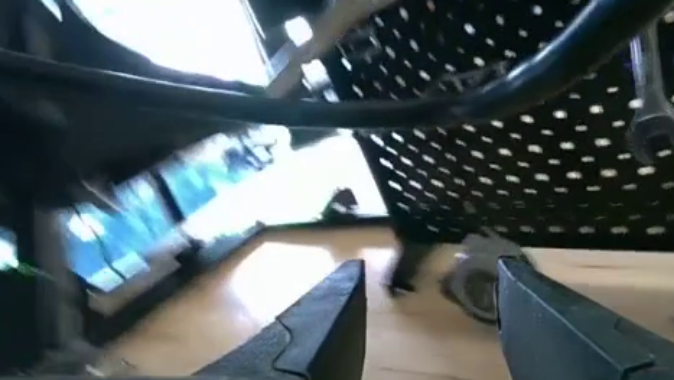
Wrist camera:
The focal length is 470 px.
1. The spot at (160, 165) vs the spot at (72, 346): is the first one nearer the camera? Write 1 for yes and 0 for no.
0
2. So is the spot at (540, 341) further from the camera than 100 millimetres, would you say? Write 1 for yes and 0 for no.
0
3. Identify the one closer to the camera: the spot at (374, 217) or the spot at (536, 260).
The spot at (536, 260)
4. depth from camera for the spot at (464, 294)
320 millimetres
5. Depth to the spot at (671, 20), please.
258 millimetres
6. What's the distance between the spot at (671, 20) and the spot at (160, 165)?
290 millimetres
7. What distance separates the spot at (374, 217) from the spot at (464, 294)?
299 millimetres
